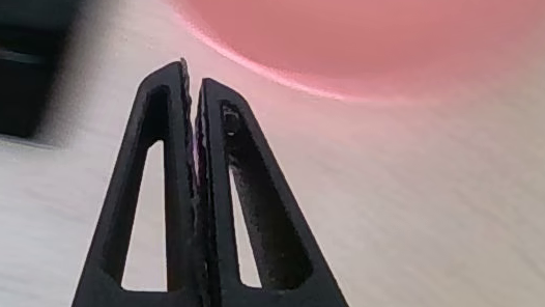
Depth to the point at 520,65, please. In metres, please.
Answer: ~0.344 m
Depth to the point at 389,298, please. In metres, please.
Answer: ~0.300 m
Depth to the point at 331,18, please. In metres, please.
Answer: ~0.351 m
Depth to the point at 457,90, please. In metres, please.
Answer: ~0.338 m
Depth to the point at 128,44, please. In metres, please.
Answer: ~0.342 m
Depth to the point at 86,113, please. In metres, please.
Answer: ~0.326 m
